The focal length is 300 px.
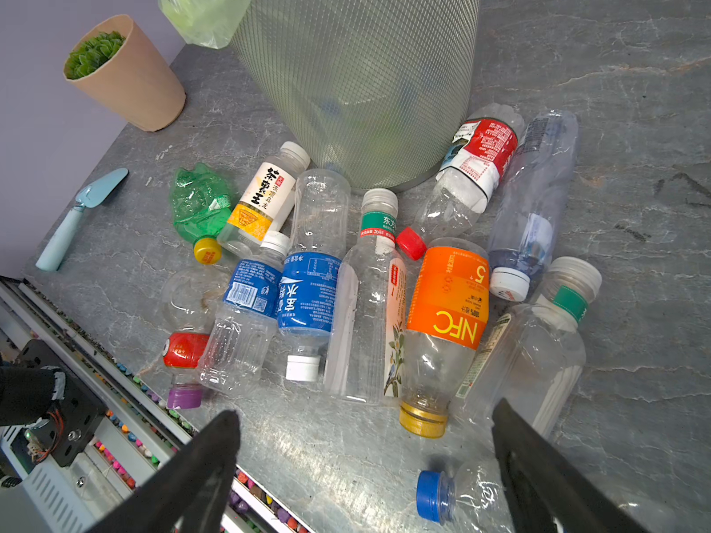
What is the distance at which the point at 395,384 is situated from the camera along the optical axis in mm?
259

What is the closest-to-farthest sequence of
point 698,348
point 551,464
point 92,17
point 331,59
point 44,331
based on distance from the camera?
point 551,464
point 331,59
point 698,348
point 44,331
point 92,17

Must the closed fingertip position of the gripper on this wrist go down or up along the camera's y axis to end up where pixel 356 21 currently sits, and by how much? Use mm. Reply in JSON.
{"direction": "up", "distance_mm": 195}

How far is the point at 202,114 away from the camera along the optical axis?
544 millimetres

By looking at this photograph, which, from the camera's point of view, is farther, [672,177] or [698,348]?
[672,177]

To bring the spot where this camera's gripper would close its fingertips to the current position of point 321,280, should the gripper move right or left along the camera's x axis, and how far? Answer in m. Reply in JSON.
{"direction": "left", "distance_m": 0.035}

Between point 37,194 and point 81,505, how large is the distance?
49.3cm

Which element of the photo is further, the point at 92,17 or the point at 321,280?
the point at 92,17

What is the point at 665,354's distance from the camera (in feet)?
0.79

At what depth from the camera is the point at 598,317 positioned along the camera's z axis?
0.861ft

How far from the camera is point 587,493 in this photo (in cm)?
6.0

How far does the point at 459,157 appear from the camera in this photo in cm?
29.4

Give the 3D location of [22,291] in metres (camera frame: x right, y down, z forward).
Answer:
(-0.577, 0.040, 0.543)

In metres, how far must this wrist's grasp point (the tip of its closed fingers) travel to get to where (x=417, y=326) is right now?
0.17

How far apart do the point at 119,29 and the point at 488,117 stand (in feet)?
2.00

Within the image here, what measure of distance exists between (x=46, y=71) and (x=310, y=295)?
0.63 meters

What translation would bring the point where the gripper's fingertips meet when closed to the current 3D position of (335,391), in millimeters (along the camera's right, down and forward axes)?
(-18, 47, 151)

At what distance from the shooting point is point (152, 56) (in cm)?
49.8

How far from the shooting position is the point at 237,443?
0.10m

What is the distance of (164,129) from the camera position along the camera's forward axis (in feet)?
1.85

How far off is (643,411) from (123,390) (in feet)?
1.87

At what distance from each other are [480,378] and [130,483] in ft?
1.30

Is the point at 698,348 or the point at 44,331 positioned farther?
the point at 44,331

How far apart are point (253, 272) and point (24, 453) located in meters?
0.40

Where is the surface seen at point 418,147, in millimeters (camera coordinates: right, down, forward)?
(67, -117, 308)

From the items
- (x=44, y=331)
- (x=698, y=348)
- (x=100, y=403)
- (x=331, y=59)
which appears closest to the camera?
(x=331, y=59)

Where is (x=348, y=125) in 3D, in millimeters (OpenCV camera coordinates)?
(-6, -119, 266)
